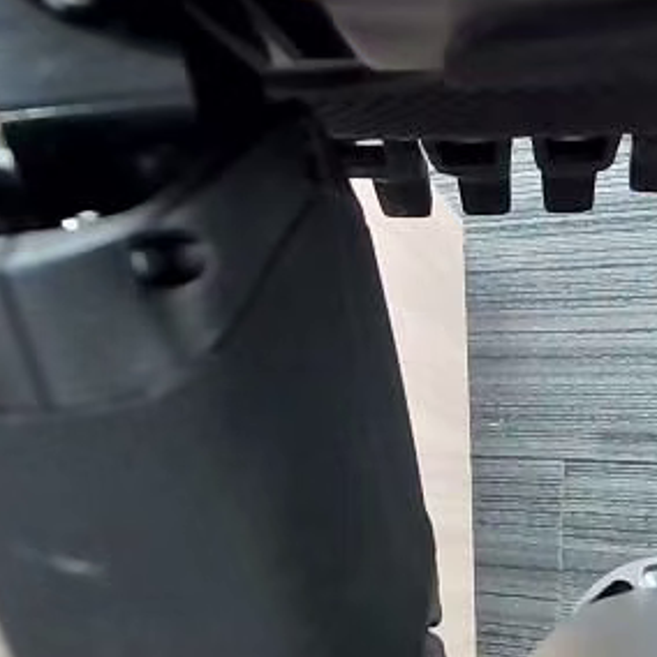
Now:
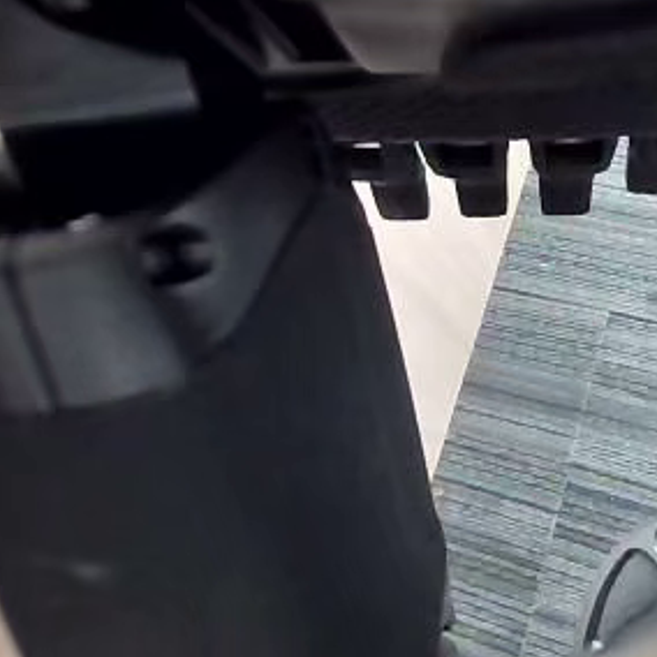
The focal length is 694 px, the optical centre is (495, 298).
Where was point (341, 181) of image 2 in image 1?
on the gripper
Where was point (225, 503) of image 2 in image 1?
on the gripper
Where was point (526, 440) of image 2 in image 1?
[510, 613]
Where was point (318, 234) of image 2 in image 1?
on the gripper
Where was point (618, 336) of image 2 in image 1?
[578, 484]
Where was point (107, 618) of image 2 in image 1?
on the gripper
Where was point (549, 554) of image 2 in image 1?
out of view
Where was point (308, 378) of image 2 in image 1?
on the gripper
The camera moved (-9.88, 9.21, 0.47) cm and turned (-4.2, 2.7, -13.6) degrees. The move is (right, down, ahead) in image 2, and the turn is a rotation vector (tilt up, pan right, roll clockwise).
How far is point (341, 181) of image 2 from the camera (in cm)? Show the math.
Same point in image 1: it moves with the camera, so can't triangulate
Depth ≈ 6.9 cm
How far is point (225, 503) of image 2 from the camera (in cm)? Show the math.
Same point in image 1: it moves with the camera, so can't triangulate
Depth ≈ 5.4 cm
